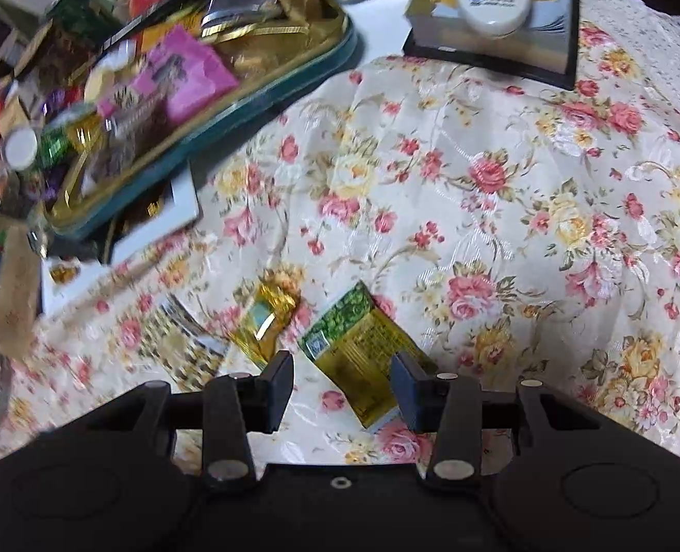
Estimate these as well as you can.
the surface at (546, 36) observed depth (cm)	18.0
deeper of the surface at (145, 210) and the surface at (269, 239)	surface at (145, 210)
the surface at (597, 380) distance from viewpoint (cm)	17.1
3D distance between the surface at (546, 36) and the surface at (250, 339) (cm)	26.7
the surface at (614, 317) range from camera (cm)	17.2
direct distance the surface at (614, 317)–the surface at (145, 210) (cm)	34.7
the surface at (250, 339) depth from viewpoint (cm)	23.0
